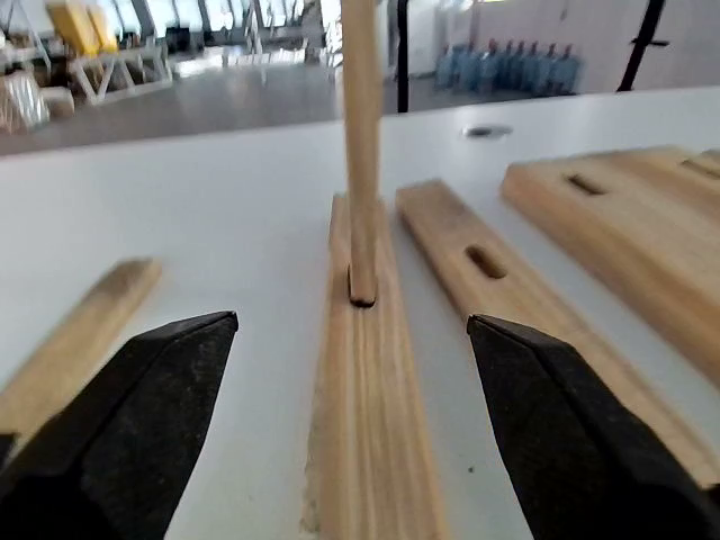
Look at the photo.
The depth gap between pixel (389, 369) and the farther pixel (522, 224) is twelve centimetres.
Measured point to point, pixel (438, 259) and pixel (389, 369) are eight centimetres apart.
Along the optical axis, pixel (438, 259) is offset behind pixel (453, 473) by seven centimetres.
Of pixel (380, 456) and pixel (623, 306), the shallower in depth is pixel (380, 456).
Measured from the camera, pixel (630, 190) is twenty-one centimetres away.
